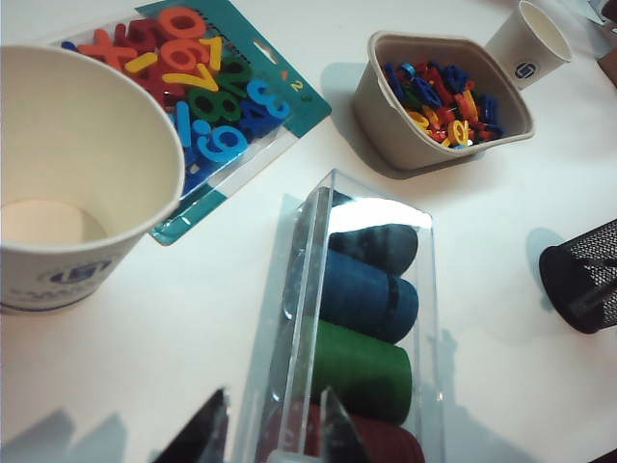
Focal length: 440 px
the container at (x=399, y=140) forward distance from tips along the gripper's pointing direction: 0.24 meters
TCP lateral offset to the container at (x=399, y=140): Right 0.07 meters
